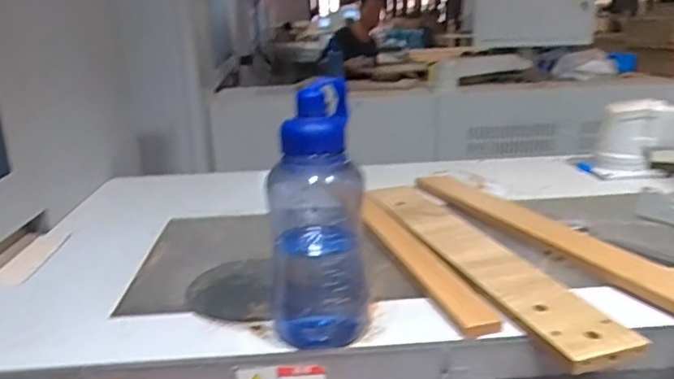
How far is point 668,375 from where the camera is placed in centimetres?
61.5

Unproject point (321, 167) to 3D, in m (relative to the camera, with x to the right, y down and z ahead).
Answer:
(-0.016, -0.021, 0.551)

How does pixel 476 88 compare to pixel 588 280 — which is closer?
pixel 588 280

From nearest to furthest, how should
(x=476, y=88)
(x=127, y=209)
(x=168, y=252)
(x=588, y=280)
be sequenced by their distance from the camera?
(x=588, y=280) < (x=168, y=252) < (x=127, y=209) < (x=476, y=88)

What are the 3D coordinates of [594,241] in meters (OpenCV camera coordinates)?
(0.372, 0.075, 0.799)

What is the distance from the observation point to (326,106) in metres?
0.554

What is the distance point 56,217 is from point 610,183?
1009 millimetres

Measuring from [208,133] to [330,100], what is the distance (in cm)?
181.2

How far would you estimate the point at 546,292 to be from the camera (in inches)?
25.34

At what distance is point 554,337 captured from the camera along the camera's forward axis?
56.0cm

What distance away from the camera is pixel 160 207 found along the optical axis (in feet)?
3.560

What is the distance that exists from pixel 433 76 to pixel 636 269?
6.740 feet

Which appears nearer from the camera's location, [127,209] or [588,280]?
[588,280]

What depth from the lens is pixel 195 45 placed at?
2.044 m

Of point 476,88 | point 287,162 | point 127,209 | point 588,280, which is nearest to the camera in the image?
point 287,162

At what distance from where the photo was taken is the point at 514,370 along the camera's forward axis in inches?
23.39

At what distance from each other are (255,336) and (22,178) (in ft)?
1.563

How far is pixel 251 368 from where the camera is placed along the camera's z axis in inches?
22.39

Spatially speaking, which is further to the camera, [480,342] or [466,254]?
[466,254]

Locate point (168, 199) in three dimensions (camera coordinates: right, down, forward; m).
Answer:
(-0.338, 0.020, 1.107)

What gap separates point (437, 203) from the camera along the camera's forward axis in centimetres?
96.1

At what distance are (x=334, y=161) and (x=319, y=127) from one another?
0.041 m

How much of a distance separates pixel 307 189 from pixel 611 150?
789 millimetres
